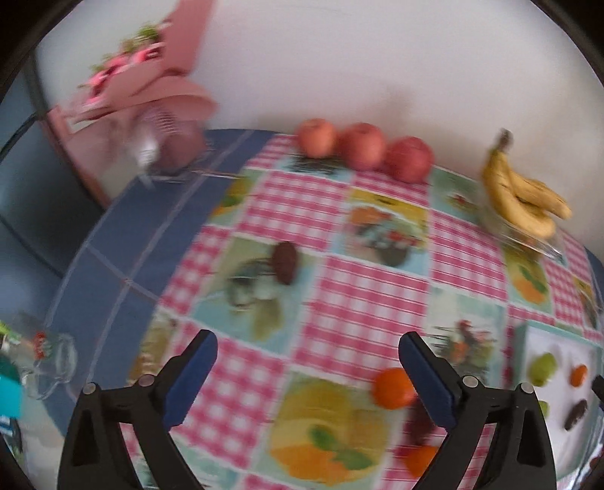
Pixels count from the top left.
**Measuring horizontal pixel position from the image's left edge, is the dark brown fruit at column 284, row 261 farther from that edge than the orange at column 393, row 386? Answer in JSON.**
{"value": "no"}

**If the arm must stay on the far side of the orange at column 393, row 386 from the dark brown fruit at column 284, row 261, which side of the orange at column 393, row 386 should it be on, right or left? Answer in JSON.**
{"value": "right"}

